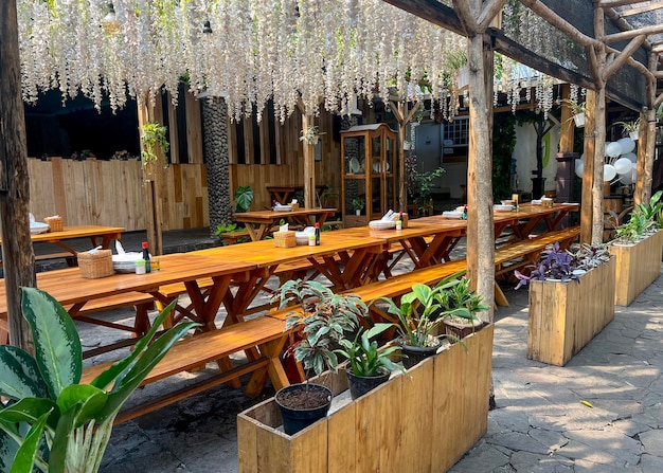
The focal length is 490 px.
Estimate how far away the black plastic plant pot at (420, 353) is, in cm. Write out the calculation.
Opposite edges: (398, 345), (441, 345)
Physical span ≈ 16.8 cm
Span in pixels = 441 − 398 = 43 px
Depth = focal length × physical span / span in pixels = 490 × 16.8 / 43 = 191.4 cm
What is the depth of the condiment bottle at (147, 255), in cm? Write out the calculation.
Opposite edges: (144, 241), (148, 273)
Physical span ≈ 17.5 cm
Span in pixels = √((148 − 144)² + (273 − 241)²) = 32 px
Depth = focal length × physical span / span in pixels = 490 × 17.5 / 32 = 268.0 cm
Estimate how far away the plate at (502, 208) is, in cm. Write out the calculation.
Opposite edges: (493, 207), (514, 208)
Physical span ≈ 26.2 cm
Span in pixels = √((514 − 493)² + (208 − 207)²) = 21 px
Depth = focal length × physical span / span in pixels = 490 × 26.2 / 21 = 611.3 cm
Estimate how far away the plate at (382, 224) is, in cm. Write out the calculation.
Opposite edges: (368, 225), (395, 225)
Physical span ≈ 24.7 cm
Span in pixels = 395 − 368 = 27 px
Depth = focal length × physical span / span in pixels = 490 × 24.7 / 27 = 448.3 cm
